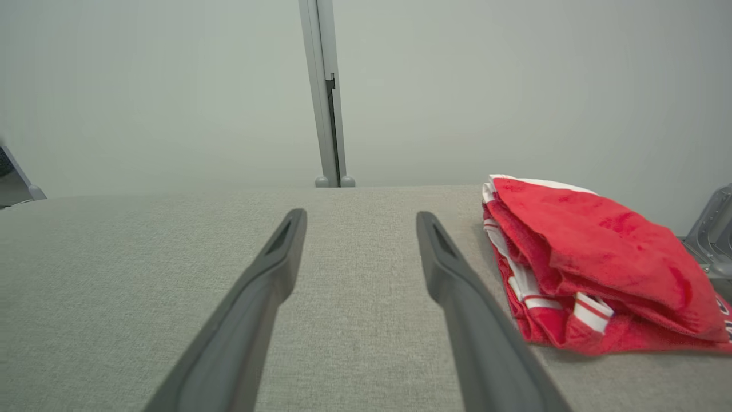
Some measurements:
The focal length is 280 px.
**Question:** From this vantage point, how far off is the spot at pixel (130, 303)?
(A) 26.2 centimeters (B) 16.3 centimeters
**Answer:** A

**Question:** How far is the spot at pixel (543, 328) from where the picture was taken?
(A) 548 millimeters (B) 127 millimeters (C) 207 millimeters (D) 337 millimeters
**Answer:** C

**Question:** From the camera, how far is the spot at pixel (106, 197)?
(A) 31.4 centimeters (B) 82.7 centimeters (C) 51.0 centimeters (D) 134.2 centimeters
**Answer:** C

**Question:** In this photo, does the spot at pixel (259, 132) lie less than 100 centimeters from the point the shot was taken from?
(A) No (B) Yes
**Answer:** B

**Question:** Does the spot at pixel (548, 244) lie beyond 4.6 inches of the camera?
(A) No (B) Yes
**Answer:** B

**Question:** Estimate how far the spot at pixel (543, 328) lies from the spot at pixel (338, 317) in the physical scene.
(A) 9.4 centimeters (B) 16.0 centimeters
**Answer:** B

